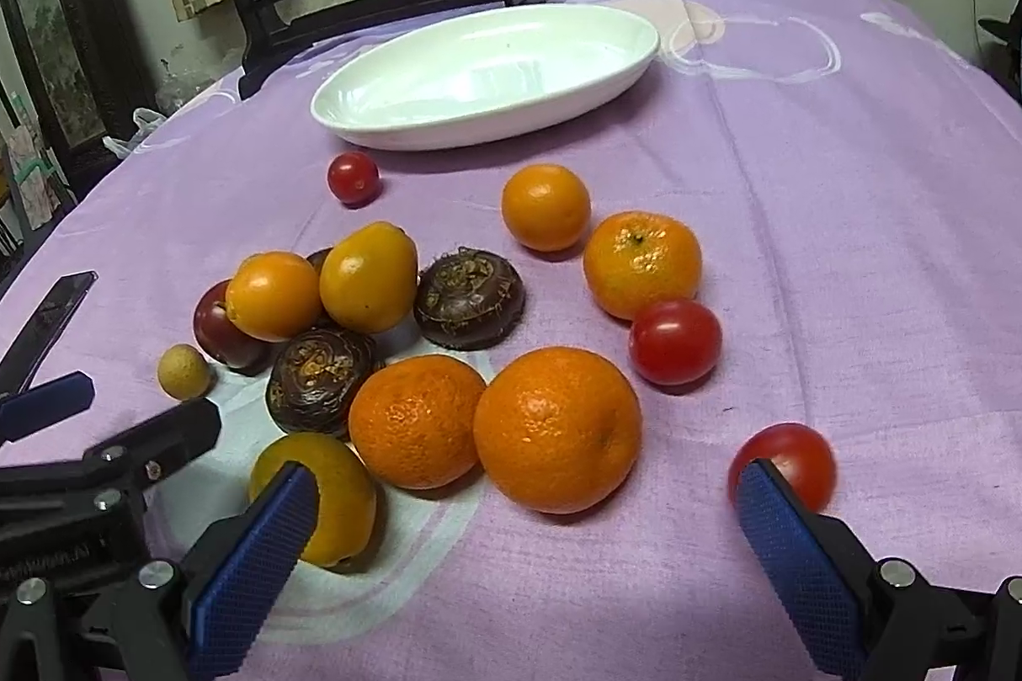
In this shot, the vertical image direction of the dark brown round fruit at pixel (472, 296) with respect to the orange at pixel (561, 418) is up.
Seen from the camera, the offset of the dark brown round fruit at pixel (472, 296) from the red cherry tomato at pixel (678, 334) is 2.6 inches left, 0.5 inches up and 1.2 inches forward.
Compared with the red cherry tomato at pixel (678, 334), the white plate at pixel (486, 76) sits to the left in the photo.
Pushing the white plate at pixel (486, 76) to the dark brown round fruit at pixel (472, 296) moves it, in depth from the camera, closer
Compared with the orange at pixel (561, 418), the white plate at pixel (486, 76) is, in distance from the camera, farther.
For the white plate at pixel (486, 76) versus the dark brown round fruit at pixel (472, 296) in the camera frame, the vertical direction is up.
